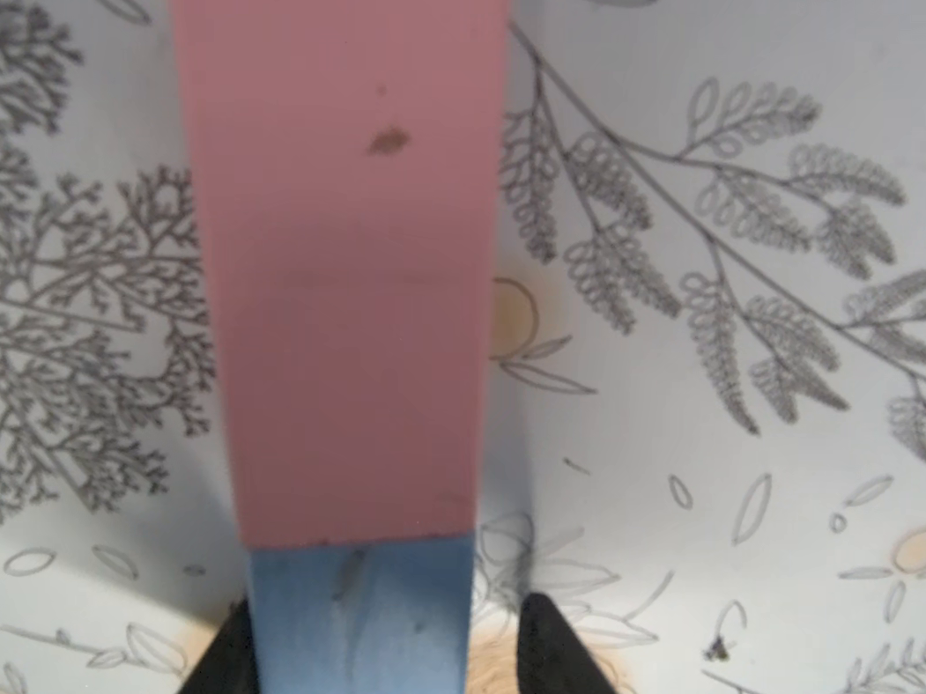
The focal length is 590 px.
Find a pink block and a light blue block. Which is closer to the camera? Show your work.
Pink block: pixel (337, 48), depth: about 5.1 cm
Light blue block: pixel (360, 613), depth: about 7.5 cm
Depths: 5.1 < 7.5
Answer: pink block
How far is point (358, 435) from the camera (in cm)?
6.5
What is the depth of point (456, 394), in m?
0.06
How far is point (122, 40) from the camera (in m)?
0.06
